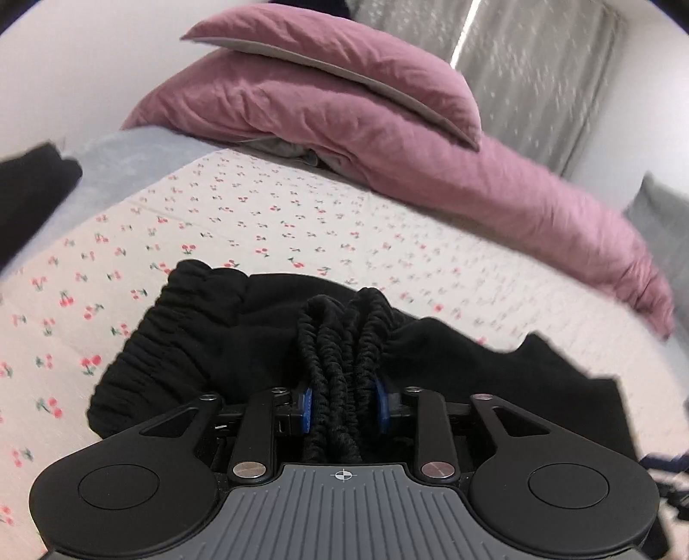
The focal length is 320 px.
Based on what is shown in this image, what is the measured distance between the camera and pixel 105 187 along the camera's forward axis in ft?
0.98

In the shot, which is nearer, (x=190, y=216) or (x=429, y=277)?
(x=190, y=216)

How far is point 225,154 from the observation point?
490 mm

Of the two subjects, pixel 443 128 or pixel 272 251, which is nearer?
pixel 272 251

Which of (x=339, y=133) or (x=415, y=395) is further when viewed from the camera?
(x=339, y=133)

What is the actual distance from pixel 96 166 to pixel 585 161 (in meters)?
2.90

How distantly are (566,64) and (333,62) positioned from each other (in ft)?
7.85

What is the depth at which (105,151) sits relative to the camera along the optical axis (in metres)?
0.36

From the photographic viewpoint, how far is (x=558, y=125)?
1.81 m

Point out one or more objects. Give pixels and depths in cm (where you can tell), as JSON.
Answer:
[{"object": "pink duvet", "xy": [495, 190], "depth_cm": 56.7}, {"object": "dark cloth", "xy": [29, 194]}, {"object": "grey curtain", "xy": [538, 73], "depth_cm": 162.5}, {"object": "cherry-print bed", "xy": [258, 224], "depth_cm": 35.5}, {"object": "pink pillow", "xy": [345, 73], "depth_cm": 50.7}, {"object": "black pants", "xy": [206, 340], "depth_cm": 14.3}]

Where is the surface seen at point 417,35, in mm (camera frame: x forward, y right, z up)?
(1667, 509, 1838)

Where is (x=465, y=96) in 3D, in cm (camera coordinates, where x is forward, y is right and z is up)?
(54.0, 25.1, 41.6)

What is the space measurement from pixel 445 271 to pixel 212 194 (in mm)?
323

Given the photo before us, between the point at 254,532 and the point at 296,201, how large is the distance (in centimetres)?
43.1

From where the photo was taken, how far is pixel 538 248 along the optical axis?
25.42 inches

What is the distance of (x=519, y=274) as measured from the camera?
532 millimetres

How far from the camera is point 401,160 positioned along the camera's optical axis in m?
0.54

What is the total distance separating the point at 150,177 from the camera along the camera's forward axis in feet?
1.15
